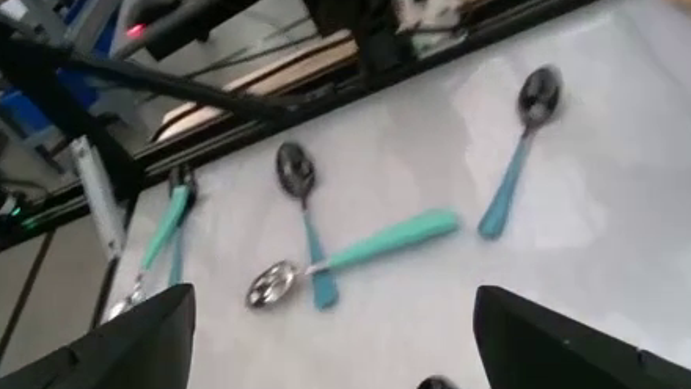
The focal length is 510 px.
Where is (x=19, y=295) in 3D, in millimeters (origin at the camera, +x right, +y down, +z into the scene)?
(-1456, 451, 2094)

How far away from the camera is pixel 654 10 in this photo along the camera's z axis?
1.599 feet

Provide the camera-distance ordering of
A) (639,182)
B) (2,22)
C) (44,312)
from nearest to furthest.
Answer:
1. (639,182)
2. (2,22)
3. (44,312)

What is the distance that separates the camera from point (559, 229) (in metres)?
0.377

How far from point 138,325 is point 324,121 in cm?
51.7

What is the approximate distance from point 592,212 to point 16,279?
2.520 meters

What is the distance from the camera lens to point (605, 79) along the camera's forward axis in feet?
1.497

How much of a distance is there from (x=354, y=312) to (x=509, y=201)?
14.9cm

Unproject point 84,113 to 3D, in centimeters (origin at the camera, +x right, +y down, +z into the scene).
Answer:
(-30.7, -9.6, 57.0)

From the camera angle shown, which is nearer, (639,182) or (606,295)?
(606,295)

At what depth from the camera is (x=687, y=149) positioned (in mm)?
382

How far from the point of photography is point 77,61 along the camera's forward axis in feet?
1.709

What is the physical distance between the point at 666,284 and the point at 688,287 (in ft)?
0.035

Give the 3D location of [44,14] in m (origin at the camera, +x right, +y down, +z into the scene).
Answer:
(-1.278, -0.767, 2.058)

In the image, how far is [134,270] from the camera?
0.543 m

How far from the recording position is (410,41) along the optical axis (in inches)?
22.18

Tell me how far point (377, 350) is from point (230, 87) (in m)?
0.464

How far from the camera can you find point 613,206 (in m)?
0.374

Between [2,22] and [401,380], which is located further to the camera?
[2,22]

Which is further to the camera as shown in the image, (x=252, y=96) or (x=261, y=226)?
(x=252, y=96)

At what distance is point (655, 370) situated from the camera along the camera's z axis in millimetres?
72

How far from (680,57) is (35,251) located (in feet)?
8.484

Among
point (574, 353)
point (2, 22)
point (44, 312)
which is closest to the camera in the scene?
point (574, 353)
